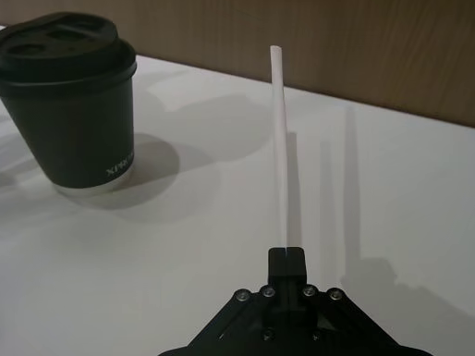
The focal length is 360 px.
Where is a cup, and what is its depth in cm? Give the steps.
Location: (77, 105)
Endpoints: (20, 133), (135, 54)
Span in the image = sqrt((135 - 20)^2 + (133 - 54)^2) = 140 px
True span: about 8.7 cm
Distance = focal length * true span / span in the image = 360 * 8.7 / 140 = 22.4 cm
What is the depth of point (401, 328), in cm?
21.1
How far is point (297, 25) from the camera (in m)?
0.386
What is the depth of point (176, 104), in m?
0.380
